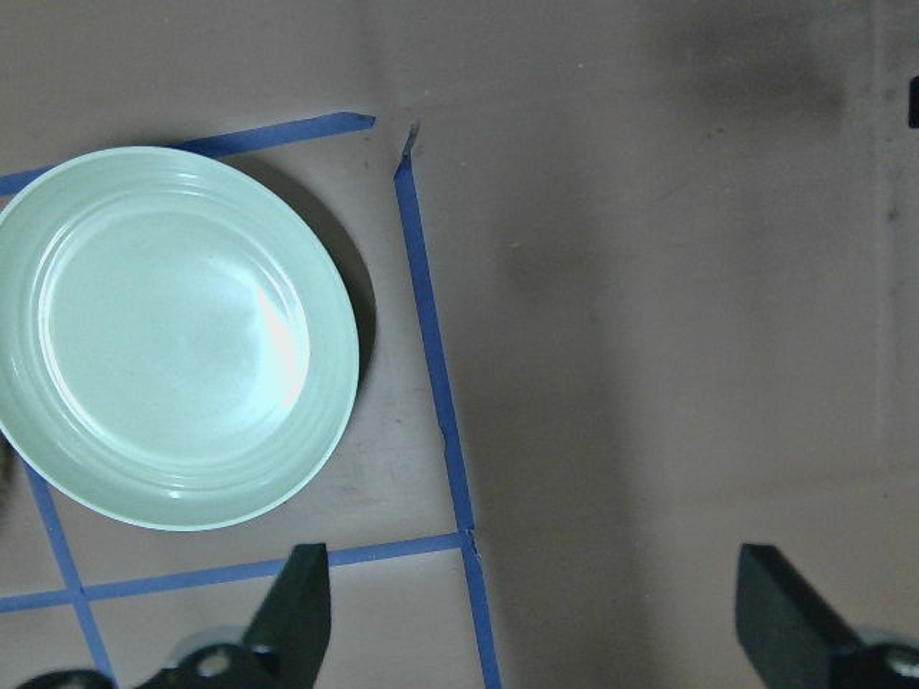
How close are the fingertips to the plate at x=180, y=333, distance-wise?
26.1 cm.
